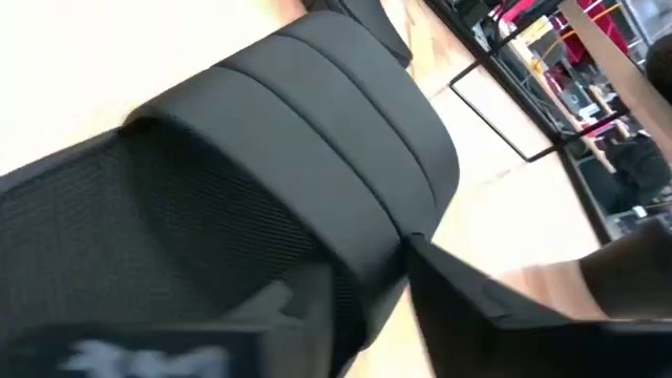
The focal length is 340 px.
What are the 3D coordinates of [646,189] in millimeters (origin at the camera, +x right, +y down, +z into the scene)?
(2406, 7, 2610)

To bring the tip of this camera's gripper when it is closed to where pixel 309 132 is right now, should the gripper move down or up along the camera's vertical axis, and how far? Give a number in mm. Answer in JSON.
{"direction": "up", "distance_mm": 35}

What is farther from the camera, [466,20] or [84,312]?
[466,20]

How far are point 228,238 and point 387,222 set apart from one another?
0.173 feet

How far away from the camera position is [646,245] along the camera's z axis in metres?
0.379

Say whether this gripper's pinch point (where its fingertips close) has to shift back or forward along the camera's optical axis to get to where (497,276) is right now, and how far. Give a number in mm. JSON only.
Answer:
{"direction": "forward", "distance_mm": 164}

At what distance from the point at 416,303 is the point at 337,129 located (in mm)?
56

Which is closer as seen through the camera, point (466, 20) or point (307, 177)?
point (307, 177)

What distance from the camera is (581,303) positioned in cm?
37.6

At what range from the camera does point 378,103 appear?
11.9 cm

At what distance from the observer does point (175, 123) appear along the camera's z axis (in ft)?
0.301

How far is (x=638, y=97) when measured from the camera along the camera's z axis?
0.845ft

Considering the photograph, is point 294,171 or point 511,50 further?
point 511,50

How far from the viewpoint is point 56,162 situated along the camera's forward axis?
0.341 feet

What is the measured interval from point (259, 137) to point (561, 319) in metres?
0.079

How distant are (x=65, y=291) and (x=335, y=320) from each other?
7.5 cm

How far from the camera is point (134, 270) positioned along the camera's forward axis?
4.12 inches

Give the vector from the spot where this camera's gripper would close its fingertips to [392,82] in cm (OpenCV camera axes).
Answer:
(1.0, -5.8, 1.8)

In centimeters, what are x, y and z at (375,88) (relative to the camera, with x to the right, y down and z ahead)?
(1.4, -3.6, 12.1)

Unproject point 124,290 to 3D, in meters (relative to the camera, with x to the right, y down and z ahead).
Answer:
(-0.064, 0.031, 0.101)

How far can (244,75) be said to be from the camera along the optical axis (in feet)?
0.338

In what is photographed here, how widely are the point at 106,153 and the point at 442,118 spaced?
12.55 inches

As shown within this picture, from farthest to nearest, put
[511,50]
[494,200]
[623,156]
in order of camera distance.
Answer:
[623,156]
[511,50]
[494,200]

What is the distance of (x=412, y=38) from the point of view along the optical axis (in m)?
0.426

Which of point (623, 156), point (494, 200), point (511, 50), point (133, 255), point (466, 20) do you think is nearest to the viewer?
point (133, 255)

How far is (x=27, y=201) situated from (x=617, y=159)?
3.513m

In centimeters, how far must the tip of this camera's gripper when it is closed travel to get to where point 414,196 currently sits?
2.2
